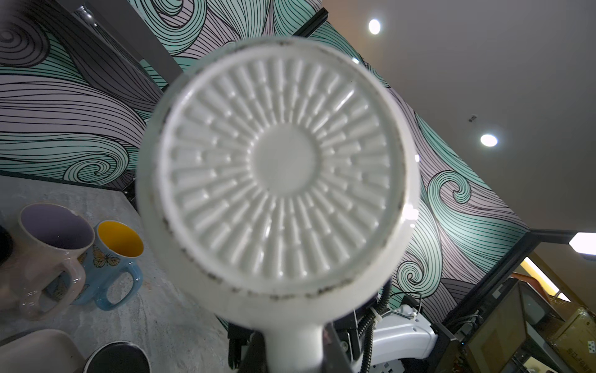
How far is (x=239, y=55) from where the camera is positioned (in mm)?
65

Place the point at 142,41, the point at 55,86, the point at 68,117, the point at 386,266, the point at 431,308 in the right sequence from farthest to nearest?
the point at 431,308 > the point at 68,117 > the point at 55,86 > the point at 142,41 > the point at 386,266

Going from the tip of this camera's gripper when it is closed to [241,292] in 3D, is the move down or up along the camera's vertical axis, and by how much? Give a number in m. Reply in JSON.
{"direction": "up", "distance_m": 0.026}

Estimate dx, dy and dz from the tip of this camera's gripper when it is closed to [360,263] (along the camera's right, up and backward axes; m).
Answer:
(0.019, 0.032, 0.036)

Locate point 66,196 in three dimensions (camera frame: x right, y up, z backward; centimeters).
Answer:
(-54.2, -0.8, -49.8)

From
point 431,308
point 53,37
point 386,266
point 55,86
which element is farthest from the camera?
point 431,308

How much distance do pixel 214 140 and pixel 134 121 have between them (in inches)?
26.99

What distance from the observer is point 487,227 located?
71.2 cm

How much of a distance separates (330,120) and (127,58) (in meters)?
0.397

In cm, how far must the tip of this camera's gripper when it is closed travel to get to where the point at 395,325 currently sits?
28.9

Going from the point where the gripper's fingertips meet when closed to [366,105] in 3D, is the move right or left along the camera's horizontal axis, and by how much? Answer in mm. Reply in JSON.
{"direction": "right", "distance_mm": 25}

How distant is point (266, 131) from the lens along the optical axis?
6.9 cm

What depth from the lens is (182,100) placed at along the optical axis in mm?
61

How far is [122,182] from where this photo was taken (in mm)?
706

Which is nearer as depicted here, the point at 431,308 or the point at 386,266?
the point at 386,266

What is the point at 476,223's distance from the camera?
2.344 feet

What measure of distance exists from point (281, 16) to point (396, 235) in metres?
0.833

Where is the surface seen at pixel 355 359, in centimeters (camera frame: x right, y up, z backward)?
(5.8, -14.6, -19.5)

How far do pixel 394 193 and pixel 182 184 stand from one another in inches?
2.46

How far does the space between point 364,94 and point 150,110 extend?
0.703 m

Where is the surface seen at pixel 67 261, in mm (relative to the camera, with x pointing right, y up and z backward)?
(-313, -89, -287)

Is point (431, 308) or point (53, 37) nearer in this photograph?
point (53, 37)

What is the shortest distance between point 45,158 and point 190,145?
69.3cm

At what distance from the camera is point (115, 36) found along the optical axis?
0.283 metres

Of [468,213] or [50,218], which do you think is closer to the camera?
[50,218]

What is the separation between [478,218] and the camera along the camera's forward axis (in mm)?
716

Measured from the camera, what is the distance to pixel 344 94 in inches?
2.70
